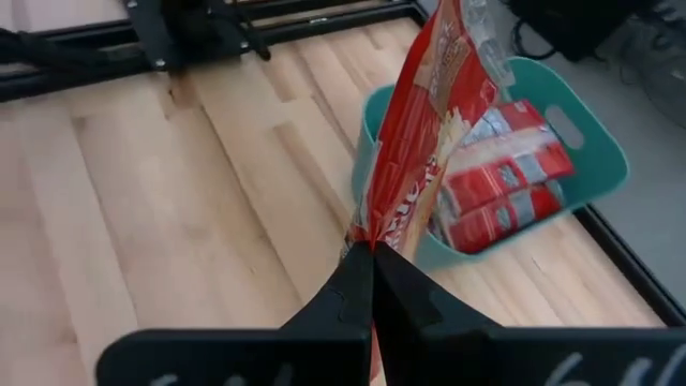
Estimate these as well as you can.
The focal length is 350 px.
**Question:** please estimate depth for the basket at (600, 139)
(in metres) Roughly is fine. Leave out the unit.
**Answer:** 0.38

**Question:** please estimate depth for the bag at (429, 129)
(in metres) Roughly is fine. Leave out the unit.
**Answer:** 0.11

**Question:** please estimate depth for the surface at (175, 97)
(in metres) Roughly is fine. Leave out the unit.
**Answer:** 0.42

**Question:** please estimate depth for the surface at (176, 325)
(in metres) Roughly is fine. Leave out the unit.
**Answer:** 0.31

